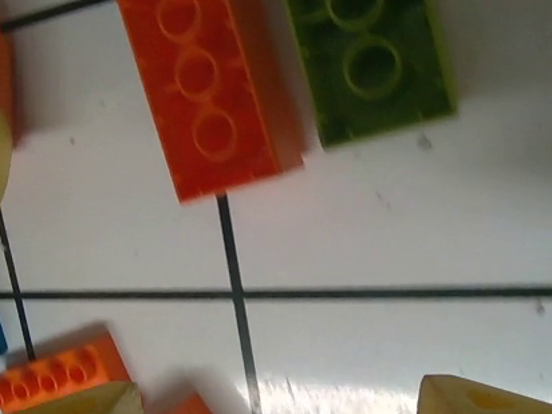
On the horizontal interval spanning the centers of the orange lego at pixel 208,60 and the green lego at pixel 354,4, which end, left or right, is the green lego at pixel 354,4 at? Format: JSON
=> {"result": "right"}
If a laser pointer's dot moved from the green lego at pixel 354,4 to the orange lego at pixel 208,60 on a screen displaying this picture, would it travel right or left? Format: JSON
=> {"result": "left"}
